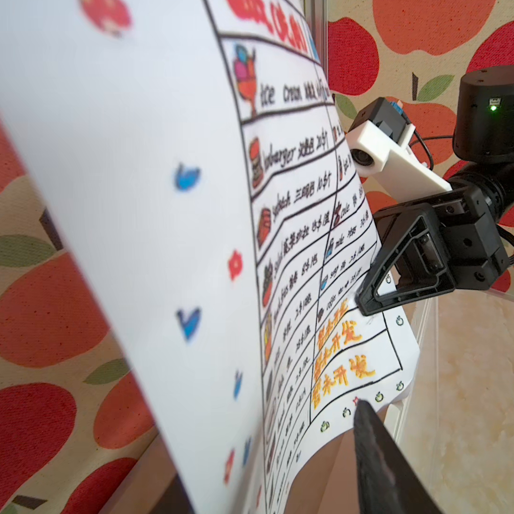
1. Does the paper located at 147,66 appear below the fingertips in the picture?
no
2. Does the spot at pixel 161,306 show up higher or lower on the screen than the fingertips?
higher
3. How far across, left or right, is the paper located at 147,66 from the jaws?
left: 0.019 m
